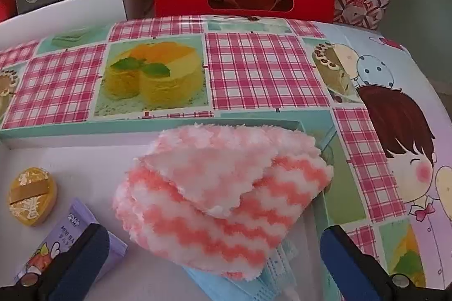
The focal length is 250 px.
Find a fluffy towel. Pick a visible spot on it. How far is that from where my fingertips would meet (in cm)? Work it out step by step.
Where the fingertips would meet: at (214, 221), depth ~ 12.9 cm
Fluffy towel: at (213, 196), depth ~ 12.8 cm
Forward = object depth - fingertip depth = 12.8 - 12.9 = -0.1 cm
Right of the fingertips ~ -0.1 cm
Down from the fingertips ~ -1.4 cm
Total distance = sqrt(forward**2 + right**2 + down**2) = sqrt((-0.1)**2 + (-0.1)**2 + (-1.4)**2) = 1.4 cm
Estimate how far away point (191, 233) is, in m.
0.12
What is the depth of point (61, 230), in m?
0.16
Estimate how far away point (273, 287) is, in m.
0.14
